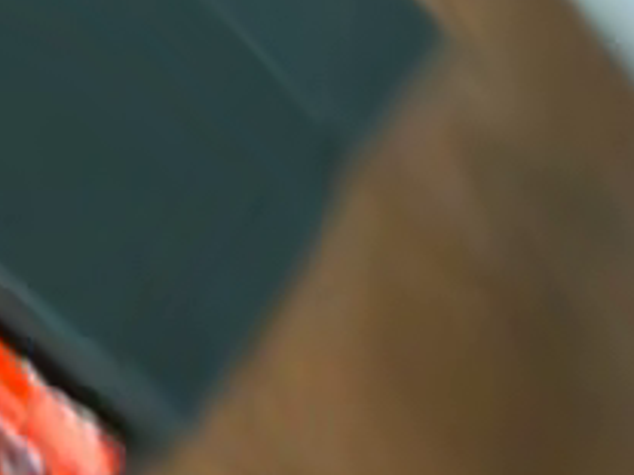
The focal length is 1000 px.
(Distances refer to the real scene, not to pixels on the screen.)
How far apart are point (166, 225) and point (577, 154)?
0.240 m

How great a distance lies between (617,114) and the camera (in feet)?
1.757

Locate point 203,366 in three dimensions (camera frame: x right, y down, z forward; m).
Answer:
(-0.041, 0.047, 0.361)

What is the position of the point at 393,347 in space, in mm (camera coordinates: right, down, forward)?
(36, 53, 469)

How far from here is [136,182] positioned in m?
0.385

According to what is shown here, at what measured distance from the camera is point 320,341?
1.499 ft

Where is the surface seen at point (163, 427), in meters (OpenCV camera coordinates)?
(-0.054, 0.067, 0.343)

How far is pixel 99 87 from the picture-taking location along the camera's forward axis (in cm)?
39.9

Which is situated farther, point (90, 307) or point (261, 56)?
point (261, 56)

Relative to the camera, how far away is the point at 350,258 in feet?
1.537

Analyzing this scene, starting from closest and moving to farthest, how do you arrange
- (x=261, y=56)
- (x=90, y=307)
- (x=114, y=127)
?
(x=90, y=307)
(x=114, y=127)
(x=261, y=56)

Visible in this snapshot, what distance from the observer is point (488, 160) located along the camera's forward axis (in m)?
0.503

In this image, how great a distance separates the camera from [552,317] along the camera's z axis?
0.502 m

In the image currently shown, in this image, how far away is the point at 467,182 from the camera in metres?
0.497

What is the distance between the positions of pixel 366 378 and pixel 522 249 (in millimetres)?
107

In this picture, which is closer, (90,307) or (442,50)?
(90,307)

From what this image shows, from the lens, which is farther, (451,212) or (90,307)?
(451,212)

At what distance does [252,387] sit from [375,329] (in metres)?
0.066

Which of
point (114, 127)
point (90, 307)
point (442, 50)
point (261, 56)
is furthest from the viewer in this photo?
point (442, 50)

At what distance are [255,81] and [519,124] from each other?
0.465 feet

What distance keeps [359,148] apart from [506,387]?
0.450 feet

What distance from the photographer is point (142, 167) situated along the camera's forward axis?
1.283 feet

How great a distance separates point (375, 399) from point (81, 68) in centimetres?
19.6
